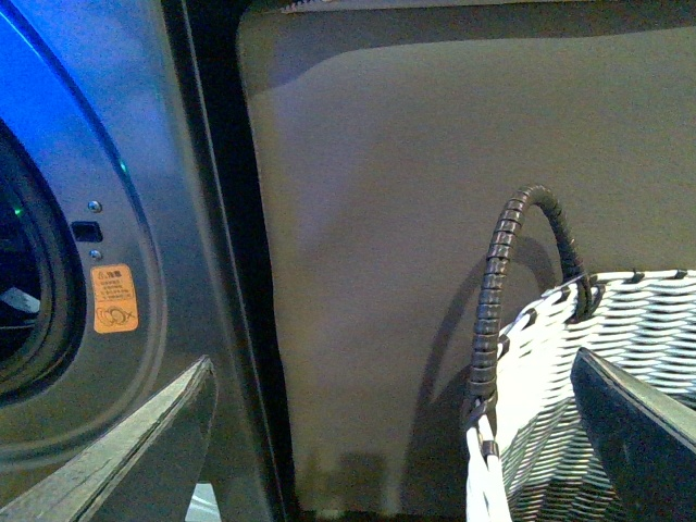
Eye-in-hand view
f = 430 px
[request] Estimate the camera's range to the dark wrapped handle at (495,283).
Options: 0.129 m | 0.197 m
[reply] 0.197 m
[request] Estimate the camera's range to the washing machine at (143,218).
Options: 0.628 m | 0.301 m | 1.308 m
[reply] 0.301 m
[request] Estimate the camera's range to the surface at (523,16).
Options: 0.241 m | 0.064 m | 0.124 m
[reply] 0.241 m
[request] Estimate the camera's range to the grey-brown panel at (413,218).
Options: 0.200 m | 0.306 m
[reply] 0.306 m
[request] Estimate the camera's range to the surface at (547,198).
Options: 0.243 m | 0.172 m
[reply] 0.243 m
